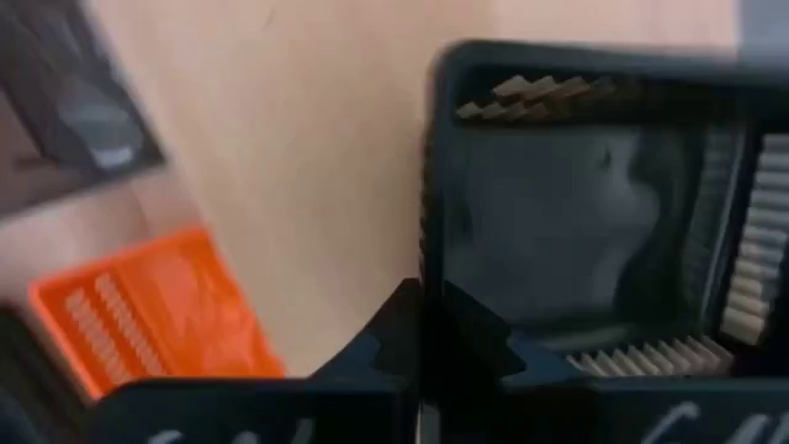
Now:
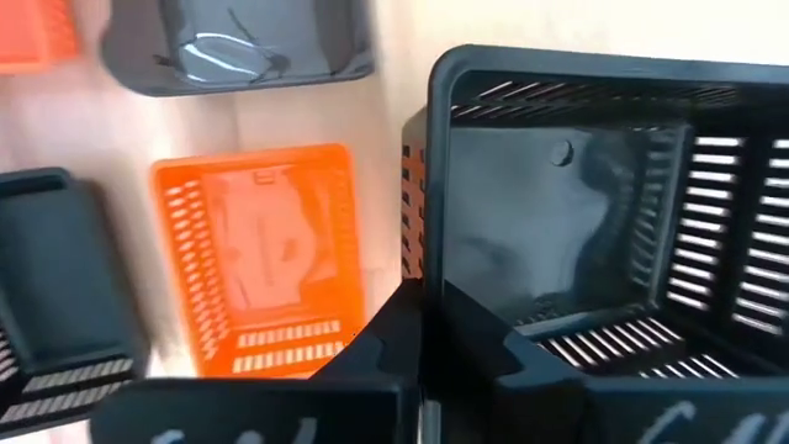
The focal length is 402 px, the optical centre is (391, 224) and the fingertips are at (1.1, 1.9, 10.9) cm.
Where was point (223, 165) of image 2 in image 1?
[125, 256]
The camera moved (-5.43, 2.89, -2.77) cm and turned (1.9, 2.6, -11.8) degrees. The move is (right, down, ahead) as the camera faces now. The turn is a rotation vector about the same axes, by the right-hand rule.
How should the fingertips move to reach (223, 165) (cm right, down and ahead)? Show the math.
Match in image 1: (125, 256)
Lens distortion: small
Corrected for the turn = (125, 256) rotated by (-1.9, -2.6, 11.8) degrees = (95, 212)
Parallax in x = 95 - 223 = -128 px
Pixels from centre = 95 - 391 = -296 px
Depth = (focal length * move right - pixels from centre * move ahead) / parallax = (402 * (-5.43) - (-296) * (-2.77)) / (-128) = (-2182.86 - 819.92) / (-128) = -3002.78 / (-128) = 23.5 cm
Right of the camera = (x - centre x) * depth / focal length = (223 - 391) * 23.5 / 402 = -9.8 cm
Down from the camera = (y - centre y) * depth / focal length = (165 - 224) * 23.5 / 402 = -3.4 cm
Offset = (right, down, depth) - fingertips = (-9.8, -3.4, 23.5) - (1.1, 1.9, 10.9) = (-10.9, -5.3, 12.6) cm
Between the fingers? no
